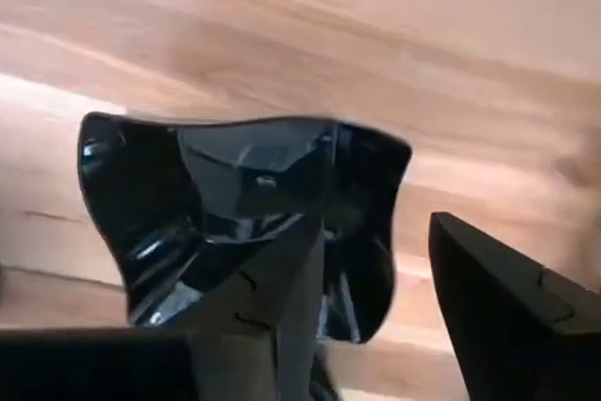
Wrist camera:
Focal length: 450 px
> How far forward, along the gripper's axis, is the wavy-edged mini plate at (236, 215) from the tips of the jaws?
5.3 cm
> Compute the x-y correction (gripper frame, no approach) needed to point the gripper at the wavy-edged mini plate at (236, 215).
Left by 5.0 cm; down by 2.5 cm
